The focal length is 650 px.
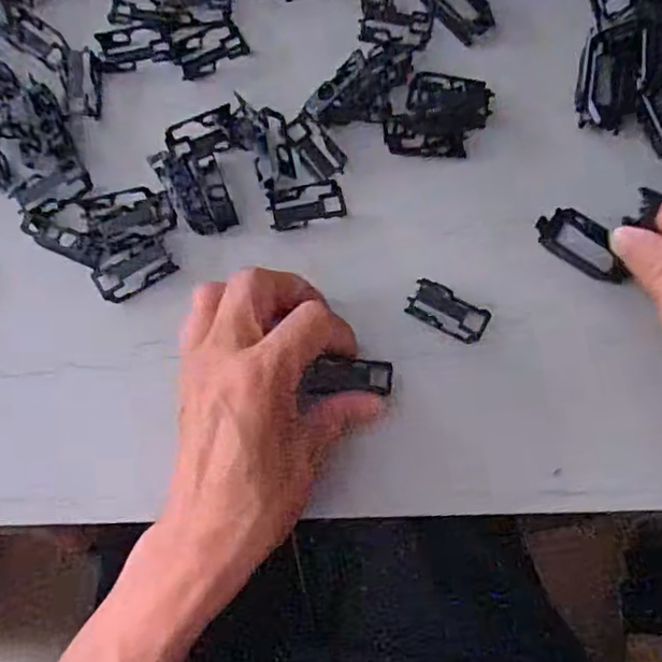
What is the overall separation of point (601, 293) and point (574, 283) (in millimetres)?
14

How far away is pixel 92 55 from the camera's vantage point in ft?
1.178

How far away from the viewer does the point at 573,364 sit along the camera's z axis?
32.8cm

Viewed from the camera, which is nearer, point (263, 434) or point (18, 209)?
point (263, 434)

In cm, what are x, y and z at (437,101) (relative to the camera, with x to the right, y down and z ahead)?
(5.7, -12.3, 34.9)

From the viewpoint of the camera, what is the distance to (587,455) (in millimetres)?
317

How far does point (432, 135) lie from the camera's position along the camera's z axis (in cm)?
35.0

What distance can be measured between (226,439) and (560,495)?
0.165 meters

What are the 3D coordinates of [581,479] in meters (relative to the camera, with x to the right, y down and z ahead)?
(0.121, 0.072, 0.314)

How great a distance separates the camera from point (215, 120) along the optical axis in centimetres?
34.8

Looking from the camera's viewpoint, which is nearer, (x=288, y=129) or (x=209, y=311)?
(x=209, y=311)

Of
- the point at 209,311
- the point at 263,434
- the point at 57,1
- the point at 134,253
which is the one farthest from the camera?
the point at 57,1

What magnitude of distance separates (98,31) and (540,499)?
0.342 meters

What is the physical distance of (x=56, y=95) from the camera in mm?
352

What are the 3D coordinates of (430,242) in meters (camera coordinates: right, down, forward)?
(0.053, -0.047, 0.346)

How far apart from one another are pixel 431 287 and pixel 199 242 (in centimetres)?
12.2

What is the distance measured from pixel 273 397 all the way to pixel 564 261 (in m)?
0.170

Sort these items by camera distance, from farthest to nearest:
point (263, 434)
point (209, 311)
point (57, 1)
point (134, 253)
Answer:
point (57, 1), point (134, 253), point (209, 311), point (263, 434)

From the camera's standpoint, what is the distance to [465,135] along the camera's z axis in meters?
0.352

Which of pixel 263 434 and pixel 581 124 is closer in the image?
pixel 263 434

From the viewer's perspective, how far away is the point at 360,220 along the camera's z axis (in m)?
0.346

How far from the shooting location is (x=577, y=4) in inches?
14.10

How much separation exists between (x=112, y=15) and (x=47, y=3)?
3.8cm
